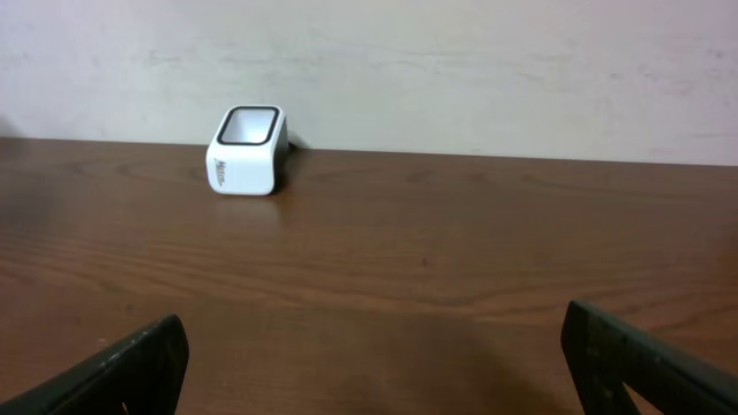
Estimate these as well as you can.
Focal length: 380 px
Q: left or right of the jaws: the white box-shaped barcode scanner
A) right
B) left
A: B
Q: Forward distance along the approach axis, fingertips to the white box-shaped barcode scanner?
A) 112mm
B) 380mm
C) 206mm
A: B
